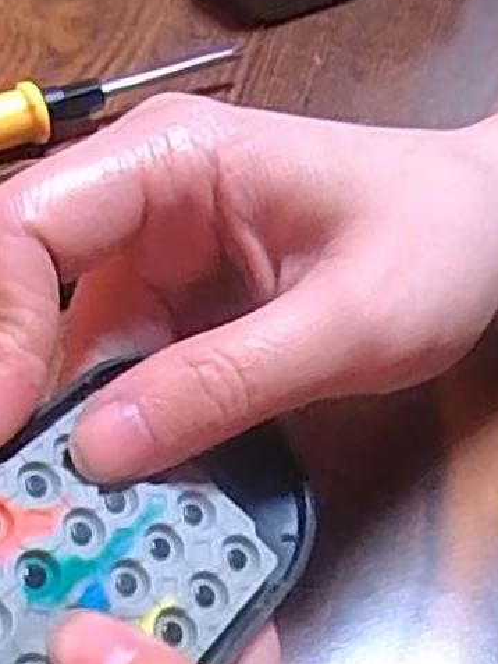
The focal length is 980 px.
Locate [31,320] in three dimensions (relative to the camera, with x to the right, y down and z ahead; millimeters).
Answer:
(-34, -2, 149)

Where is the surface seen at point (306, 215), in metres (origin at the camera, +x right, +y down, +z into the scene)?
(0.009, -0.020, 0.170)

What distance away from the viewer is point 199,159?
6.52 inches

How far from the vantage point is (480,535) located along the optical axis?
24.2 cm

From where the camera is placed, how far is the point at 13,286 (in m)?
0.147

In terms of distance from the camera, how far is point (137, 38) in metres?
0.391

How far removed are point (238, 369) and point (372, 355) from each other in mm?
23

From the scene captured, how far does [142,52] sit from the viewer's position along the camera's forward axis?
0.388 m

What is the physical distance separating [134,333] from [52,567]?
5.0 centimetres

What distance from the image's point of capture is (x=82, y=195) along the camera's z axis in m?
0.155

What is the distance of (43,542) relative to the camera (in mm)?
144

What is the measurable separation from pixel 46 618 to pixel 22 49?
0.287m

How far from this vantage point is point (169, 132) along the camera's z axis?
0.541ft

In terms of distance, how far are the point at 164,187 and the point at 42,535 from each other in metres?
0.060

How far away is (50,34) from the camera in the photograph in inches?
15.25

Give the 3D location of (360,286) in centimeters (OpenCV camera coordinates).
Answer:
(1.8, -0.7, 16.4)

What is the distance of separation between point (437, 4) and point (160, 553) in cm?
33.3
